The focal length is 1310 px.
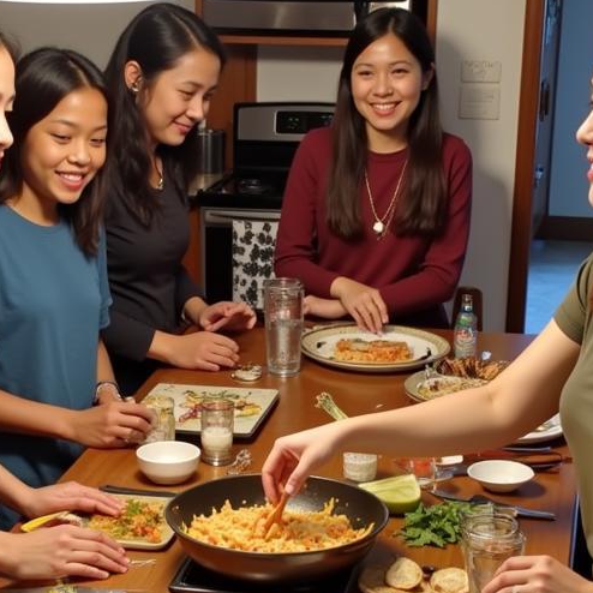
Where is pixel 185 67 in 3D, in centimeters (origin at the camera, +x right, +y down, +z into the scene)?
(-25, -51, 297)

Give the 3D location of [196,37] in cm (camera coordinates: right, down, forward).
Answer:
(-23, -58, 299)

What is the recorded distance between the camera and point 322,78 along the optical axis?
5234 mm

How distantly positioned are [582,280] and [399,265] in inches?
65.1

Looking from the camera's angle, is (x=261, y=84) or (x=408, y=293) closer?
(x=408, y=293)

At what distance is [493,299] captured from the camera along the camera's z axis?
4.84m

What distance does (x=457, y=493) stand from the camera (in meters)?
2.23

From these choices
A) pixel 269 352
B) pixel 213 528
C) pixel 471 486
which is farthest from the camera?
pixel 269 352

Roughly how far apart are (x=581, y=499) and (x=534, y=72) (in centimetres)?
308

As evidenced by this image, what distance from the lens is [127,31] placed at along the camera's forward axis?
3041mm

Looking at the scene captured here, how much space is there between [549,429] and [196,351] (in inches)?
32.9

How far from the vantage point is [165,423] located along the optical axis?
242 centimetres

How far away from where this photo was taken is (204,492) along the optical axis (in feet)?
6.67

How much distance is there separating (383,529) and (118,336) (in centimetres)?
112

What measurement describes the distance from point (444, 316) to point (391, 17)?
0.81 meters

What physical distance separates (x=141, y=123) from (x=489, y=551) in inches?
63.4

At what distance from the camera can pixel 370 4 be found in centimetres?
469

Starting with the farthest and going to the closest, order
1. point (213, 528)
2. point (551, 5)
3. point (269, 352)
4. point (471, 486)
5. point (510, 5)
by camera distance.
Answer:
1. point (551, 5)
2. point (510, 5)
3. point (269, 352)
4. point (471, 486)
5. point (213, 528)

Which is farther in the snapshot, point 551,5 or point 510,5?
point 551,5

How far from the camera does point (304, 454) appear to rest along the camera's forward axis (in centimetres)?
195

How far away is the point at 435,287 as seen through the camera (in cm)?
345

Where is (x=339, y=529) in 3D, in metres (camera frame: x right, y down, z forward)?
(0.06, 0.35, 1.94)

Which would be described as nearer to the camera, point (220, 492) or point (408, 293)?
point (220, 492)
